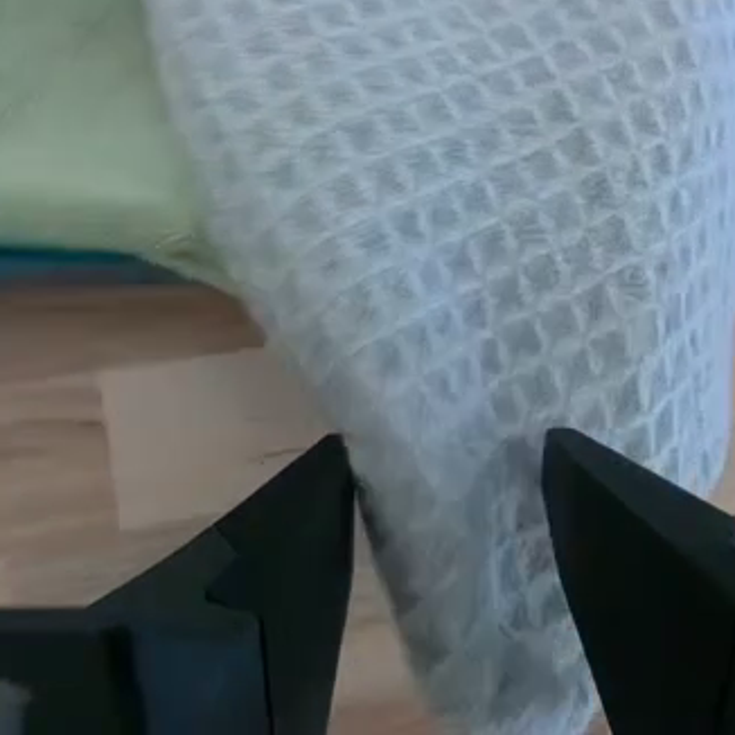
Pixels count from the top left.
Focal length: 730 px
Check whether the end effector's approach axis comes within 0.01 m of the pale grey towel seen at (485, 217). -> no
